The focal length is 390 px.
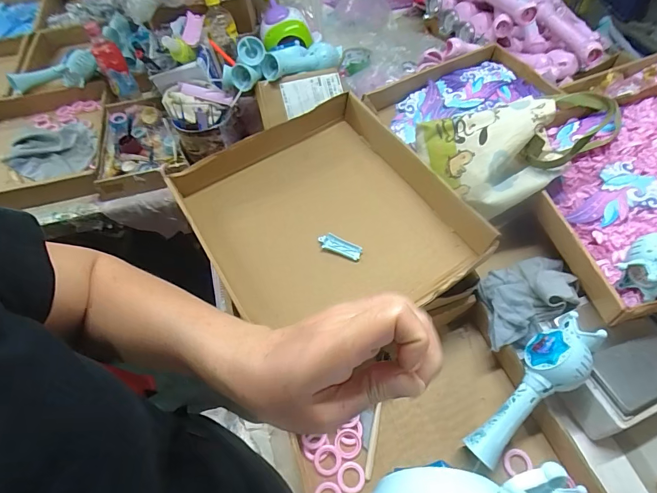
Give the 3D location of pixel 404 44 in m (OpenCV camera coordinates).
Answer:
(0.223, -0.584, 1.112)

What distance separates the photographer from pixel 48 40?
1.257m

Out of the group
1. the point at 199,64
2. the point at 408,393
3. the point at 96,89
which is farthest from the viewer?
the point at 96,89

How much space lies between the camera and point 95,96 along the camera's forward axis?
106.0 cm

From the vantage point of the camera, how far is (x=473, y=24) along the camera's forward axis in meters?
1.040

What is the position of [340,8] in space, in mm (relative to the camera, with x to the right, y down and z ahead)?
(40, -740, 1198)

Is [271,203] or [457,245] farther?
[271,203]

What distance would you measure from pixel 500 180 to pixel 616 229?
0.197 meters

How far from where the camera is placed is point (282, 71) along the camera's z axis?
0.787 meters

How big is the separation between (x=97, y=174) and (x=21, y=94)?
0.449m

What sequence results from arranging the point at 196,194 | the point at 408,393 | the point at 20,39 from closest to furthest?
the point at 408,393, the point at 196,194, the point at 20,39

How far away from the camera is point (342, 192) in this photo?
2.195 feet

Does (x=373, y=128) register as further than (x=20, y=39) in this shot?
No

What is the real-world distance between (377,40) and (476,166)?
0.645 m

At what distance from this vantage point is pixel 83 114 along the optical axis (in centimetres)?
105.9

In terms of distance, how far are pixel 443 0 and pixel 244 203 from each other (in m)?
0.916

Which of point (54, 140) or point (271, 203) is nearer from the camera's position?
point (271, 203)

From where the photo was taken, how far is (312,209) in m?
0.666

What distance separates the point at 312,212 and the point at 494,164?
314 millimetres

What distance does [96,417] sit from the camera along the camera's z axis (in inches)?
7.99

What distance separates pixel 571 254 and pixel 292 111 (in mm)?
591

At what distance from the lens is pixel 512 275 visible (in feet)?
2.075

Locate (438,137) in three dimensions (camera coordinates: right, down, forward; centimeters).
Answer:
(20.2, -19.8, 69.8)
